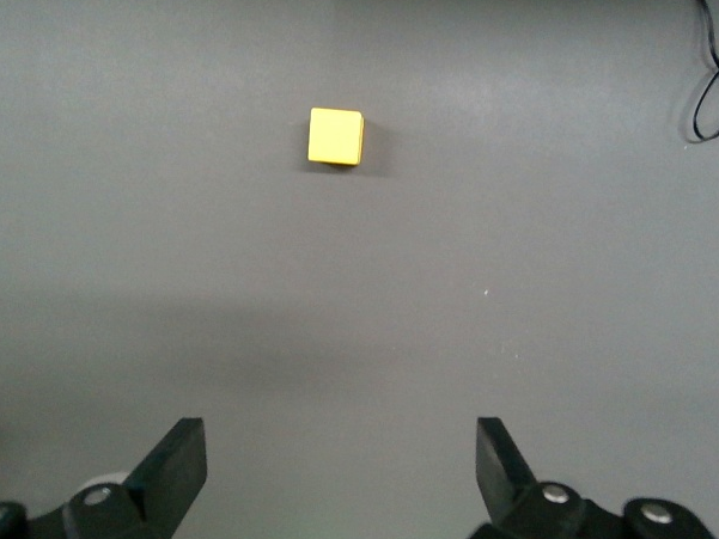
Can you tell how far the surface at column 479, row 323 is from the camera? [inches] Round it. The surface at column 479, row 323 sits 21 inches from the camera.
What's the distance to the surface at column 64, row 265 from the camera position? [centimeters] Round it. The range from the camera to the surface at column 64, row 265 is 55 centimeters.
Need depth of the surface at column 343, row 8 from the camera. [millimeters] Relative to the camera, the surface at column 343, row 8 sits at a depth of 479 millimeters.
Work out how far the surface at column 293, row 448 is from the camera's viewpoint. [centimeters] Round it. Seen from the camera, the surface at column 293, row 448 lies at a depth of 58 centimeters.
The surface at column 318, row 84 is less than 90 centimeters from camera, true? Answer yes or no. Yes
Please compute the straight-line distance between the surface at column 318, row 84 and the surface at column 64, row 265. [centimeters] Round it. As the crow flies, the surface at column 318, row 84 to the surface at column 64, row 265 is 37 centimeters.
